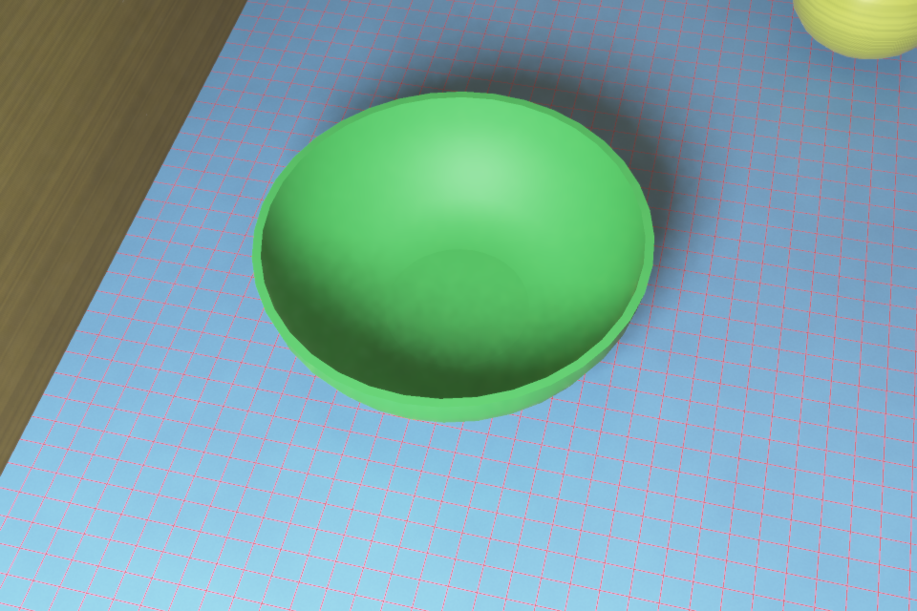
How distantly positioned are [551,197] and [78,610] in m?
0.219

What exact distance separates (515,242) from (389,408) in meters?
0.107

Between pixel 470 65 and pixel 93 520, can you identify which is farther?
pixel 470 65

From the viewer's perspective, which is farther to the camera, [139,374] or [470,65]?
[470,65]

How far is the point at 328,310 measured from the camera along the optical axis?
422mm

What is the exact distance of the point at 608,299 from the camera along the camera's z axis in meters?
0.410

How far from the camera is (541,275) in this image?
0.437 meters

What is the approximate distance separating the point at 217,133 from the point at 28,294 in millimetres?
125

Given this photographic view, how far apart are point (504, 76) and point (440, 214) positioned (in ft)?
0.287

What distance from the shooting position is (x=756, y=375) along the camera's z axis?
413 millimetres

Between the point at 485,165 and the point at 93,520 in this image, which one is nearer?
the point at 93,520

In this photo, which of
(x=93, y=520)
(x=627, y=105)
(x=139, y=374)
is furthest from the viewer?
(x=627, y=105)

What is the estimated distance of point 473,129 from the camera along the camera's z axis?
1.452ft

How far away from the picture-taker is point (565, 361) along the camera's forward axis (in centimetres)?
40.3

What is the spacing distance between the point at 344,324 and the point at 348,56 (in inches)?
5.89

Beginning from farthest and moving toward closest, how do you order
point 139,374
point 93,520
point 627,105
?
point 627,105
point 139,374
point 93,520

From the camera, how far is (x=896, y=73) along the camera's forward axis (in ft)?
1.632

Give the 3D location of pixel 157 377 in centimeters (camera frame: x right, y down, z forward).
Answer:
(-10.9, 2.6, 42.3)

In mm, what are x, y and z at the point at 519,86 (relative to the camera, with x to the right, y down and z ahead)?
(26, -94, 502)

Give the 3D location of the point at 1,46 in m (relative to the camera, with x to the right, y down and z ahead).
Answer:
(-0.140, -0.079, 0.358)

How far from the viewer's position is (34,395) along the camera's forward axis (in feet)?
1.360

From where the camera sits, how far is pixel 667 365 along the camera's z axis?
0.417 metres
